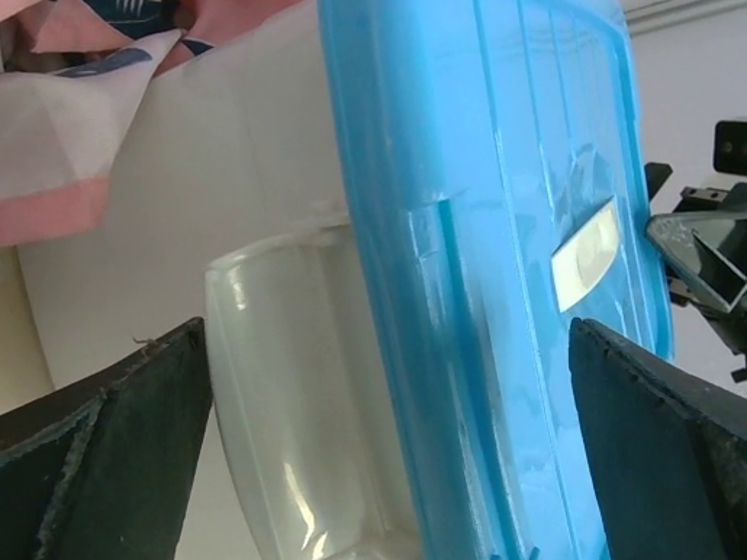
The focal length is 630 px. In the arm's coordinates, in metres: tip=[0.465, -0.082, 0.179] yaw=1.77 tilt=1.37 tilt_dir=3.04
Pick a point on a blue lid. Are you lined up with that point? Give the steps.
Blue lid: pixel (477, 39)
Going straight down, the gripper lands at: (392, 335)
Gap right in the picture ≈ -0.006 m, ignoring height (the point only appears right of the landing spot because of the viewpoint)
Gap up in the picture ≈ 0.068 m
Picture right, in the arm's axes = (cos(yaw), sin(yaw)) = (cos(1.77), sin(1.77)) = (-0.198, 0.980)
Picture up, in the arm's axes = (-sin(yaw), cos(yaw)) = (-0.980, -0.198)
Move = gap right × picture right + gap up × picture up = -0.006 × (-0.198, 0.980) + 0.068 × (-0.980, -0.198) = (-0.065, -0.019) m
New position = tip + move = (0.465, -0.082) + (-0.065, -0.019) = (0.400, -0.101) m
Length of the move = √((-0.065)² + (-0.019)²) = 0.068 m
Lined up (within 0.02 m)? 0.068 ≥ 0.02, so no
